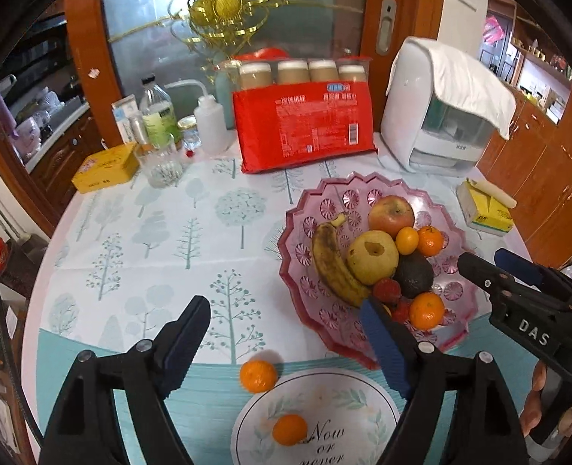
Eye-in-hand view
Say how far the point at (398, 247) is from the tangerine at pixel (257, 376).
224 mm
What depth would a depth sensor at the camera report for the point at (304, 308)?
210 mm
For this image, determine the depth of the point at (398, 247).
269 mm
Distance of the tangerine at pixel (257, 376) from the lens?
201 mm
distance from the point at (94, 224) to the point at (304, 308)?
442 mm
